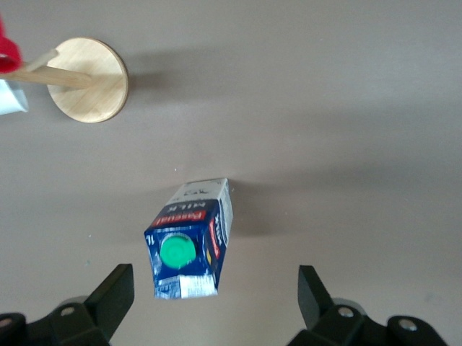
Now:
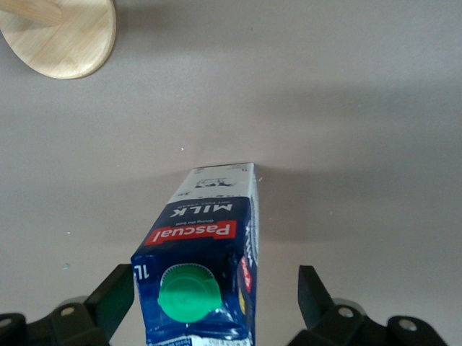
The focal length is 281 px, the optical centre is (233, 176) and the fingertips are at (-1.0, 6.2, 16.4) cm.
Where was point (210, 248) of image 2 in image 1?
[189, 226]
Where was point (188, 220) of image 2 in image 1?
[177, 212]
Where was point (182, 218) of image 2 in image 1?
[174, 211]
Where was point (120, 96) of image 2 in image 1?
[130, 134]
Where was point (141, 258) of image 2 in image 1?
[150, 231]
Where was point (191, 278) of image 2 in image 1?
[179, 242]
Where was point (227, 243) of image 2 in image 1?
[199, 223]
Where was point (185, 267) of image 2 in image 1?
[175, 236]
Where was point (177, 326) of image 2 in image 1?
[171, 271]
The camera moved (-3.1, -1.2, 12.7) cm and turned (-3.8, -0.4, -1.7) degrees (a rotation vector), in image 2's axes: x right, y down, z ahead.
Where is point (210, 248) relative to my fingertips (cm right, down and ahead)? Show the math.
Match in image 1: (189, 226)
Lens distortion: small
Corrected for the turn = (189, 226) rotated by (3.8, 0.4, 1.7) degrees = (190, 206)
Parallax in y = 206 - 248 = -42 px
Pixels from centre = 206 - 176 = 30 px
Depth = (focal length * move down - pixels from centre * move ahead) / parallax = (281 * (-1.2) - 30 * 12.7) / (-42) = (-337.2 - 381) / (-42) = -718.2 / (-42) = 17.1 cm
Right of the camera = (x - centre x) * depth / focal length = (210 - 233) * 17.1 / 281 = -1.4 cm
Down from the camera = (y - centre y) * depth / focal length = (248 - 176) * 17.1 / 281 = 4.4 cm
Offset = (right, down, depth) - fingertips = (-1.4, 4.4, 17.1) - (-1.0, 6.2, 16.4) = (-0.4, -1.8, 0.7) cm
Would the fingertips close on that exact spot? maybe
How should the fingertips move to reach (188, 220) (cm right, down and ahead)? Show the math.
Match in image 1: (177, 212)
Lens distortion: small
Corrected for the turn = (177, 212) rotated by (3.8, 0.4, 1.7) degrees = (179, 192)
Parallax in y = 192 - 220 = -28 px
Pixels from centre = 192 - 176 = 16 px
Depth = (focal length * move down - pixels from centre * move ahead) / parallax = (281 * (-1.2) - 16 * 12.7) / (-28) = (-337.2 - 203.2) / (-28) = -540.4 / (-28) = 19.3 cm
Right of the camera = (x - centre x) * depth / focal length = (188 - 233) * 19.3 / 281 = -3.1 cm
Down from the camera = (y - centre y) * depth / focal length = (220 - 176) * 19.3 / 281 = 3.0 cm
Offset = (right, down, depth) - fingertips = (-3.1, 3.0, 19.3) - (-1.0, 6.2, 16.4) = (-2.1, -3.2, 2.9) cm
Would the fingertips close on that exact spot? no
